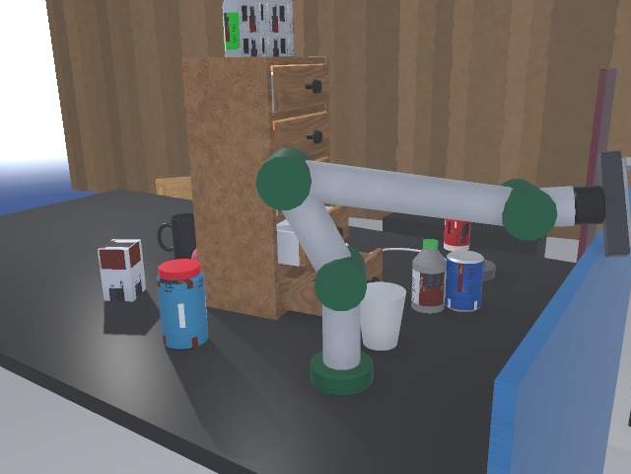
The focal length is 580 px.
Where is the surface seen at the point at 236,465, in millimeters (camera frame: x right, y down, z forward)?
(-102, 292, 749)

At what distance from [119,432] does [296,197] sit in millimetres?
1759

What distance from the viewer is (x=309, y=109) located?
118.5 centimetres

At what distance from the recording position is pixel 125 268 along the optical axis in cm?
123.8

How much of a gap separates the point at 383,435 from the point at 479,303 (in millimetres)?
476

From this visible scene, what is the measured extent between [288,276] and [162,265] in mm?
333

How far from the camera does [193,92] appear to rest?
109.9 centimetres

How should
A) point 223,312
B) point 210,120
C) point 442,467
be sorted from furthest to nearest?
point 223,312 → point 210,120 → point 442,467

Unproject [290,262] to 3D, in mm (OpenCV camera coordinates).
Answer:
(-49, 49, 1136)

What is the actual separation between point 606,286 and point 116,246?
950 millimetres

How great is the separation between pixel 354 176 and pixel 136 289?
660 millimetres

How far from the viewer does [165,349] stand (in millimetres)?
1052

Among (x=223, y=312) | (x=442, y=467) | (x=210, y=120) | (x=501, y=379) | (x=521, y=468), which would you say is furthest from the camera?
(x=223, y=312)

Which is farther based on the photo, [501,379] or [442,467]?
[442,467]

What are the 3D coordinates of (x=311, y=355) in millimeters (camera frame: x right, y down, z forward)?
(-8, 206, 1021)

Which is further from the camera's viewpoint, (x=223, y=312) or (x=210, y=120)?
(x=223, y=312)

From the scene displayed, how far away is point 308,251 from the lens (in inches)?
33.75

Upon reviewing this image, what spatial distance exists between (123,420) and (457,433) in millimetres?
486

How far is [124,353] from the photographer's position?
1.04 m

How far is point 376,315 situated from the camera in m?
1.00

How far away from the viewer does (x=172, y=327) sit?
102.8 centimetres

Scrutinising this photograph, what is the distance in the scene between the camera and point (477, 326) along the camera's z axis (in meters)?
1.12
